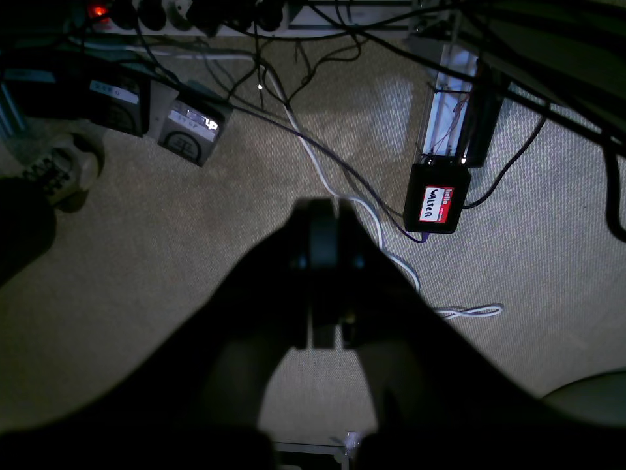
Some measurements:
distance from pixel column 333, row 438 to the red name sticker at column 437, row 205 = 92.4cm
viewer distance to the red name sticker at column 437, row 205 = 71.5cm
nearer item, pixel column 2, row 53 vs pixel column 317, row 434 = Pixel column 2, row 53
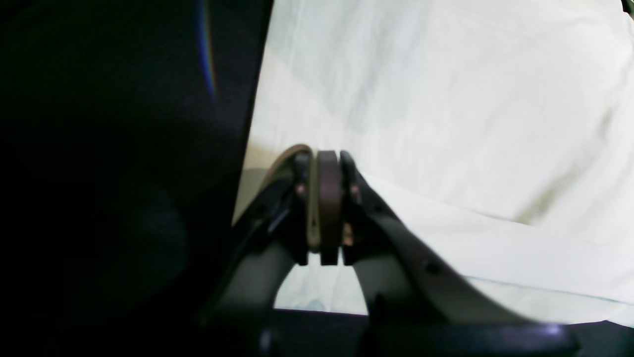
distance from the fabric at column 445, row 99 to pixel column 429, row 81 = 1.8cm
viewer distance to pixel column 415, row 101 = 19.8cm
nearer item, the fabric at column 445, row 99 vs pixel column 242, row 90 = Pixel column 242, row 90
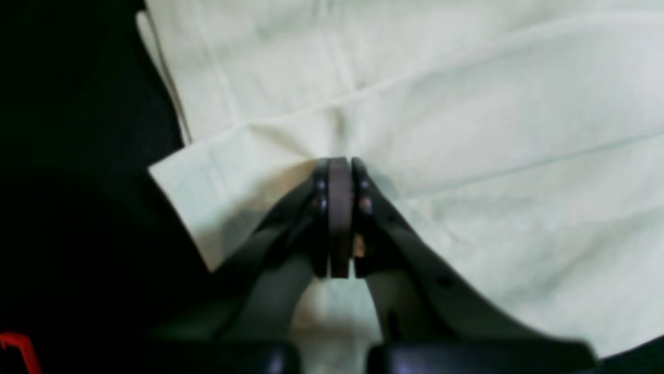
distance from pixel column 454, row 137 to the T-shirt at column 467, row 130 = 0.6cm
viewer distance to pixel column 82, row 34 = 12.5cm
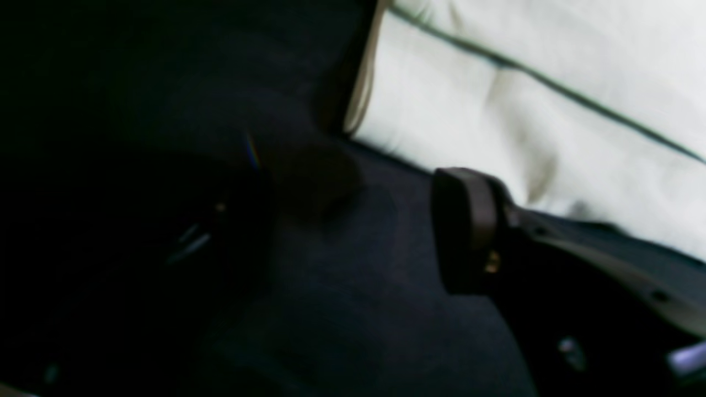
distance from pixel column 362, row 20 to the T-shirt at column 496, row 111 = 7.9cm
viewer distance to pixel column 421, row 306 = 14.1cm
